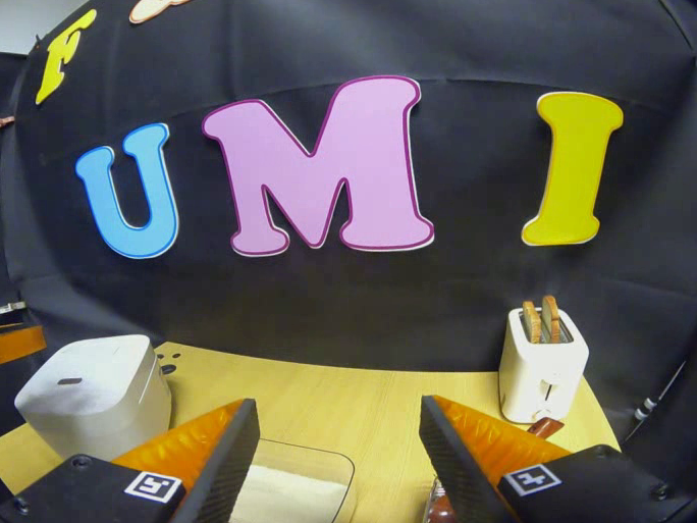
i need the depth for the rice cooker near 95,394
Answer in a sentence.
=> From the look of it, the rice cooker near 95,394 is 331mm from the camera.
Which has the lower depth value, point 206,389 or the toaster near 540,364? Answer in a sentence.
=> Between point 206,389 and the toaster near 540,364, the lens is nearest to the toaster near 540,364.
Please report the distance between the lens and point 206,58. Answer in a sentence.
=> The picture puts point 206,58 at a depth of 430mm.
